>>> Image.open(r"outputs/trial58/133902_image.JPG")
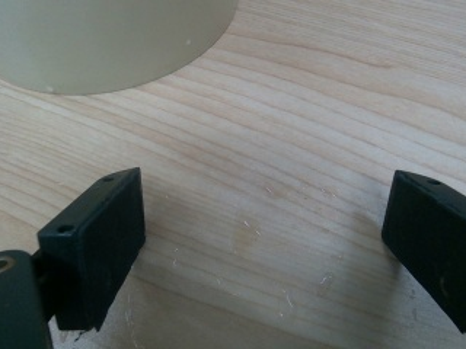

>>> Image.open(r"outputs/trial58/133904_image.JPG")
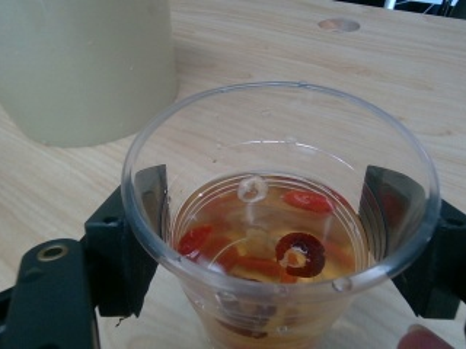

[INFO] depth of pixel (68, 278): 2.3 in.
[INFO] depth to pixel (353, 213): 4.4 in.
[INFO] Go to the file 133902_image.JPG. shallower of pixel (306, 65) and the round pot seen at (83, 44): The round pot seen at (83, 44).
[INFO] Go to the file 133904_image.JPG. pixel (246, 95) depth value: 4.4 in.
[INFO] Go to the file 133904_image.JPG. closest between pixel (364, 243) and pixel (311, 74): Pixel (364, 243).
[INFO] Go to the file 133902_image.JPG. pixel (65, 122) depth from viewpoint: 4.9 in.
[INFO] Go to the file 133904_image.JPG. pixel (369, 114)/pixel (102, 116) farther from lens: Pixel (102, 116).
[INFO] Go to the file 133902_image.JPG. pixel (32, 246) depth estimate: 4.0 in.
